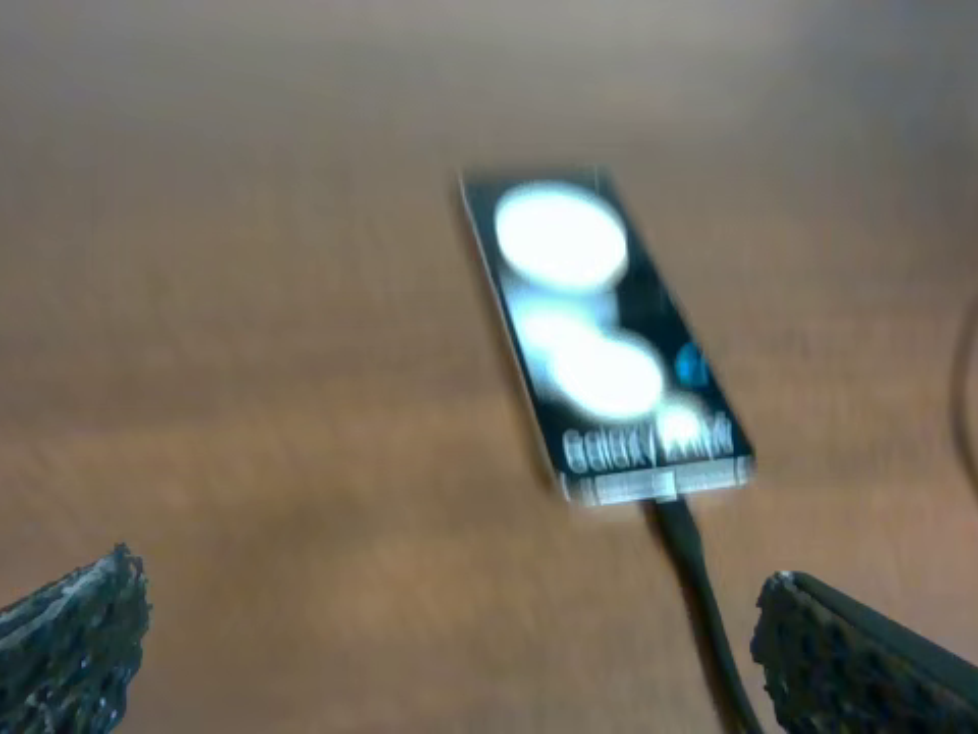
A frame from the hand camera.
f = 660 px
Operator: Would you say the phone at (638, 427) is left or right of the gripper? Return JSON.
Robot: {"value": "right"}
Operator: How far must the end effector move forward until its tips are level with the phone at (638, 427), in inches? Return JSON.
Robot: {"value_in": 4.7}
